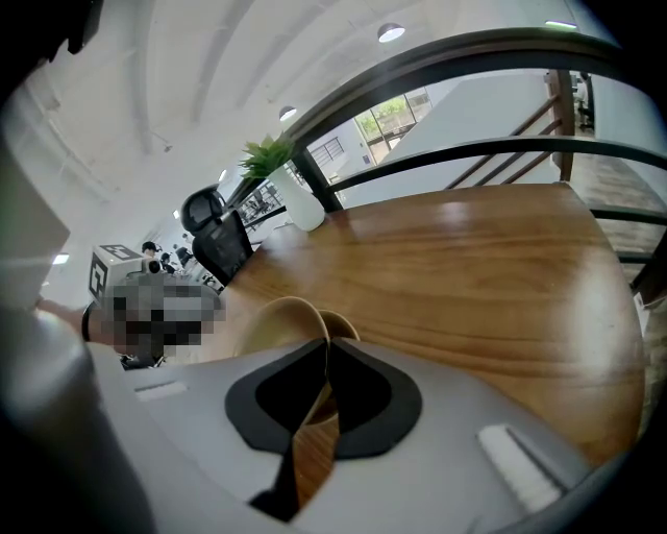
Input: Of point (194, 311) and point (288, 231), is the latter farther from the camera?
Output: Yes
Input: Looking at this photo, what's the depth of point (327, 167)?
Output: 226.1 in
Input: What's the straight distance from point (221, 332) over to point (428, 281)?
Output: 20.5 in
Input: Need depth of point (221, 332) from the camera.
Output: 15.2 in
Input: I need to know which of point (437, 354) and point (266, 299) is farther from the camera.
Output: Point (266, 299)
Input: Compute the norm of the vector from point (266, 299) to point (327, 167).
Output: 260.5 in
